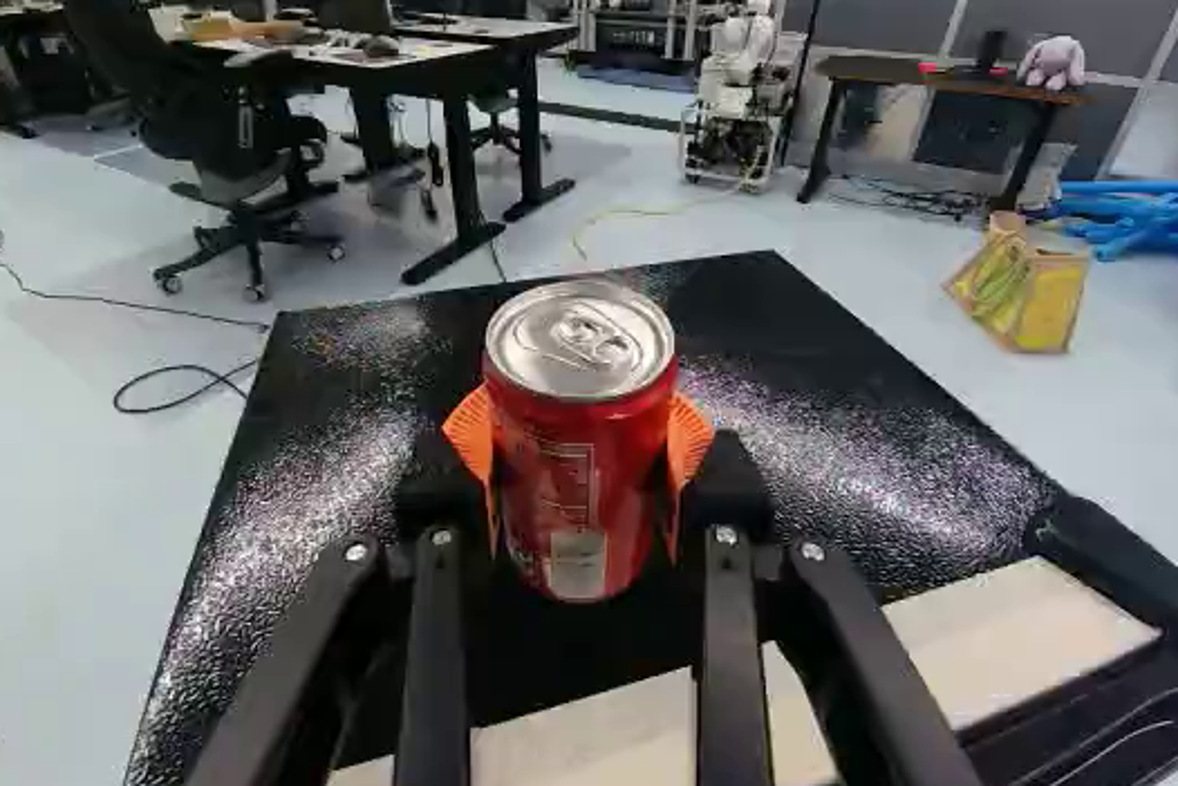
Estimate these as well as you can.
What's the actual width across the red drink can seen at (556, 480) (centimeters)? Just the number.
5.0
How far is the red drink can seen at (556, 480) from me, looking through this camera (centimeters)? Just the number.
16.0
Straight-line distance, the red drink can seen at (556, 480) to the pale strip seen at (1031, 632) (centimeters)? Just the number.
24.0
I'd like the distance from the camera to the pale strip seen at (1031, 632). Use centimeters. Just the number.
23.5
